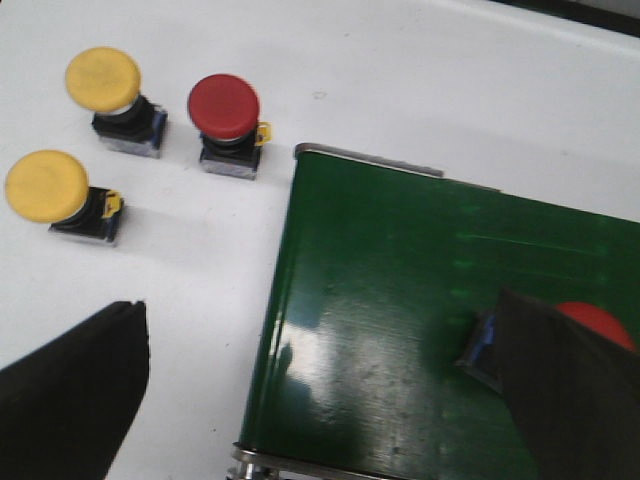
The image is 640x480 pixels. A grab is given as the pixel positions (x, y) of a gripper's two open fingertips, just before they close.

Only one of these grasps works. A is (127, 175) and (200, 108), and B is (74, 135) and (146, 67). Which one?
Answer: B

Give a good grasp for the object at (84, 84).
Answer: [[69, 129], [167, 83]]

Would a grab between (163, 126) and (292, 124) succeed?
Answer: Yes

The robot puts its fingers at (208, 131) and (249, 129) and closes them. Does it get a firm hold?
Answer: No

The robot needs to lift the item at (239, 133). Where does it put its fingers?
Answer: [[176, 138], [279, 122]]

